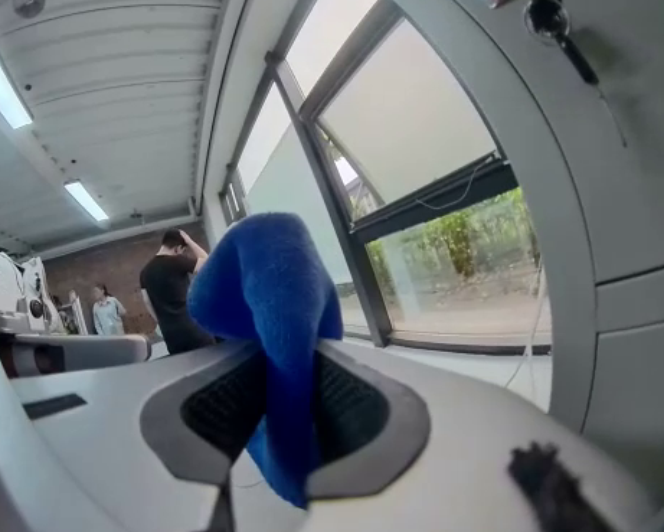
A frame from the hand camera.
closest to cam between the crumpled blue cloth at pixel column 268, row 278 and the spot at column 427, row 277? The crumpled blue cloth at pixel column 268, row 278
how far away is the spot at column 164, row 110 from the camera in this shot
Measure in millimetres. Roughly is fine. Approximately 1406 mm
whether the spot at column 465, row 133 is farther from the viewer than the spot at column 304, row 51 No
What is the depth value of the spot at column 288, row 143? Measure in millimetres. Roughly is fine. Approximately 1474 mm
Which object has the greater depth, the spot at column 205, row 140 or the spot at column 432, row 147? The spot at column 205, row 140
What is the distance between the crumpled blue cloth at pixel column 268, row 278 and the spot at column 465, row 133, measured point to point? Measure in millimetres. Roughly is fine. Approximately 1108 mm
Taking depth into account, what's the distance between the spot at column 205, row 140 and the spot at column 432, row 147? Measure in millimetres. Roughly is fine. Approximately 2349 mm
